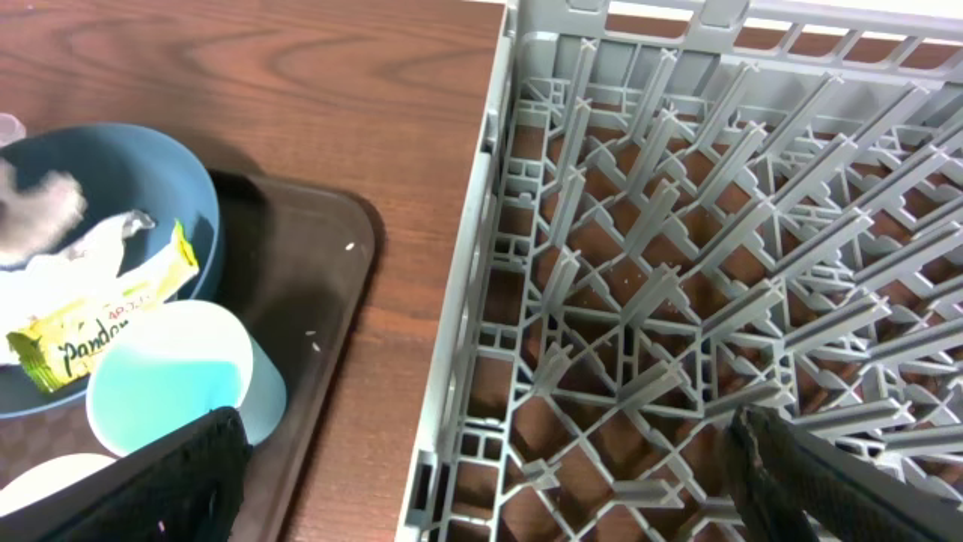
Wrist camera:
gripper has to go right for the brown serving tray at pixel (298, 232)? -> Nope.
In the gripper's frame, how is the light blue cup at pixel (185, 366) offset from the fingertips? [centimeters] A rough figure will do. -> Go 16 centimeters left, 9 centimeters down and 15 centimeters forward.
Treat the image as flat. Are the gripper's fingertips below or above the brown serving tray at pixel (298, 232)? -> The gripper's fingertips appear below the brown serving tray at pixel (298, 232) in the image.
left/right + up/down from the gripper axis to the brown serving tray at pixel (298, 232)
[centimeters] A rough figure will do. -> Shift 13 centimeters left and 6 centimeters down.
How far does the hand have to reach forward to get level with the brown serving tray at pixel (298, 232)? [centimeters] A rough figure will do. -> 27 centimeters forward.
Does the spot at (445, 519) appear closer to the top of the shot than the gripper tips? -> Nope.
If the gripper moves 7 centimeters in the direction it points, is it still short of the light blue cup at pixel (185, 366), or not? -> Yep.
